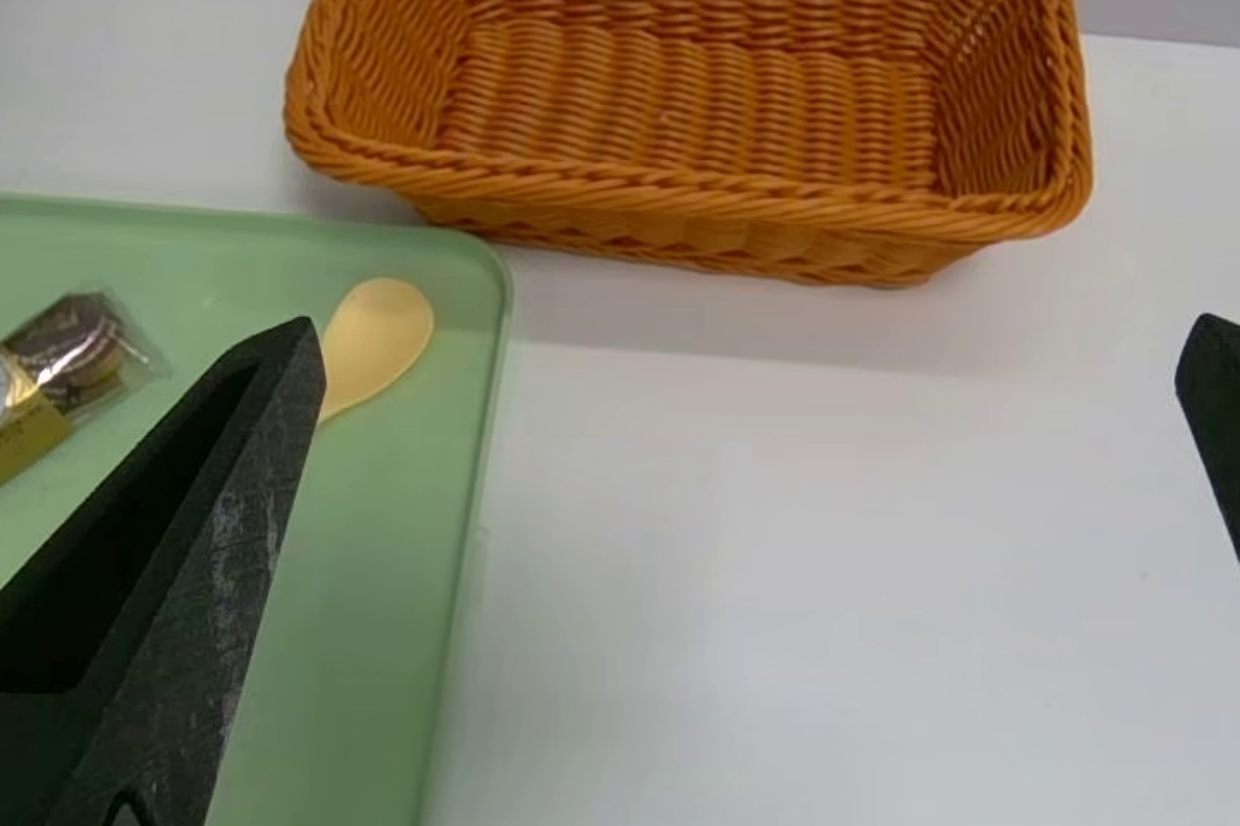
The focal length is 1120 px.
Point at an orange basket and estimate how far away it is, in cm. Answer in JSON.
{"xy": [690, 55], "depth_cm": 52.8}
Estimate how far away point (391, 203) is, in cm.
49.0
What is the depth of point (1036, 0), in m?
0.45
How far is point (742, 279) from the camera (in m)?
0.48
